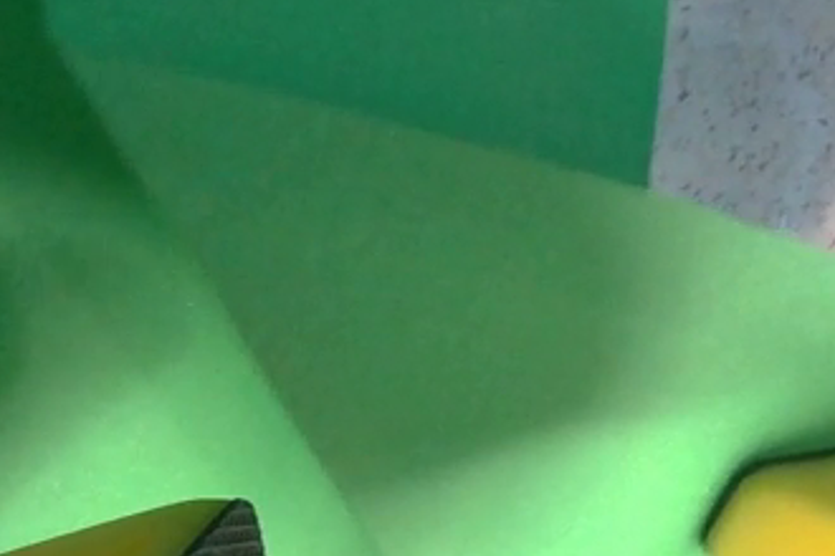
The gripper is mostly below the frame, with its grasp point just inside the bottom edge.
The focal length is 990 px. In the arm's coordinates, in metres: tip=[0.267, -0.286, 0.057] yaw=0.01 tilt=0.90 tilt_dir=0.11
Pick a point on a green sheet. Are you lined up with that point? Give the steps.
Green sheet: pixel (264, 253)
Spot straight below the gripper: (260, 383)
Gap right in the picture ≈ -0.002 m
Gap up in the picture ≈ 0.020 m
Picture right, in the arm's axes = (cos(yaw), sin(yaw)) = (cos(0.01), sin(0.01)) = (1.000, 0.010)
Picture up, in the arm's axes = (-sin(yaw), cos(yaw)) = (-0.010, 1.000)
Move = gap right × picture right + gap up × picture up = -0.002 × (1.000, 0.010) + 0.020 × (-0.010, 1.000) = (-0.002, 0.020) m
Target = tip + move = (0.267, -0.286) + (-0.002, 0.020) = (0.265, -0.266) m
Length of the move = √((-0.002)² + 0.020²) = 0.02010 m
Lined up (within 0.02 m)? 0.02010 ≥ 0.02, so no
